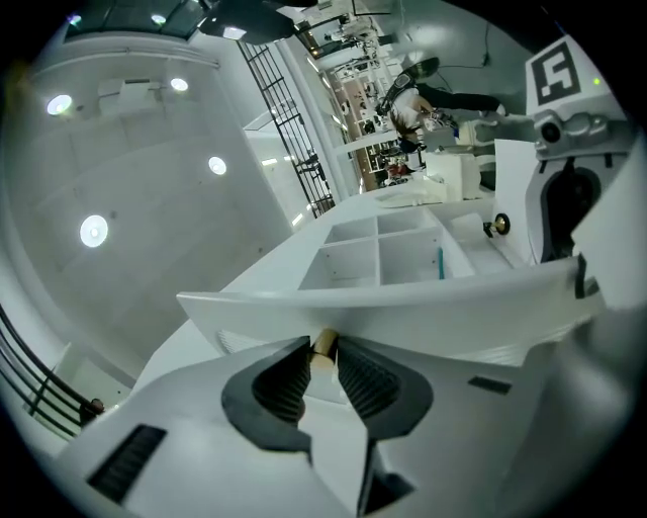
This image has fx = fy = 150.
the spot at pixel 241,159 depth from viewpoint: 14.7 ft
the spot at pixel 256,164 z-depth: 16.3 ft
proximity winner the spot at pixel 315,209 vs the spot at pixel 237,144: the spot at pixel 237,144
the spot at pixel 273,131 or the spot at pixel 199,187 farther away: the spot at pixel 273,131
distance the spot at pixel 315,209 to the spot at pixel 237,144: 13.4 ft
